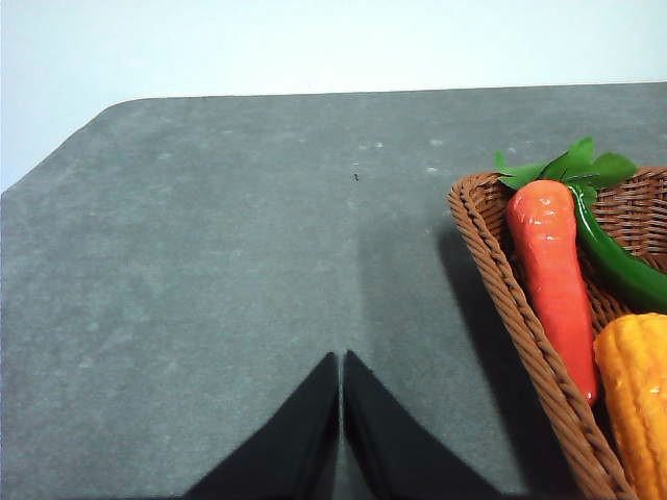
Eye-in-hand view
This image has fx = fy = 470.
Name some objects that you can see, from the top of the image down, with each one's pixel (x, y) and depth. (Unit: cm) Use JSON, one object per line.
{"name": "brown wicker basket", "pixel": [634, 211], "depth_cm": 33.9}
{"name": "red chili pepper", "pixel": [541, 220], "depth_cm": 28.6}
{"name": "green chili pepper", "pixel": [640, 284], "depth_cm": 27.9}
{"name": "yellow corn cob", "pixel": [631, 351], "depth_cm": 20.9}

